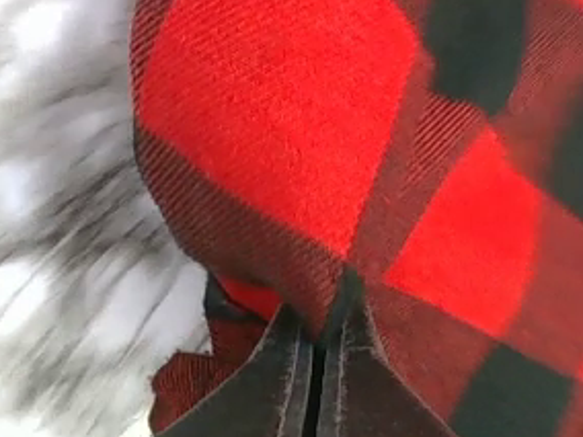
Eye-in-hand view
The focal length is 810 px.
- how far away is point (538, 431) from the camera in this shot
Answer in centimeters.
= 21.3
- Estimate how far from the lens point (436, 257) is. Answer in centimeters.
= 19.9
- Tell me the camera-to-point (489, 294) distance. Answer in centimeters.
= 20.7
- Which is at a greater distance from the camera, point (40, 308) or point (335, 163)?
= point (40, 308)
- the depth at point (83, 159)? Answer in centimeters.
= 19.8
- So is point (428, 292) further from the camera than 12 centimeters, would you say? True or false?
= True
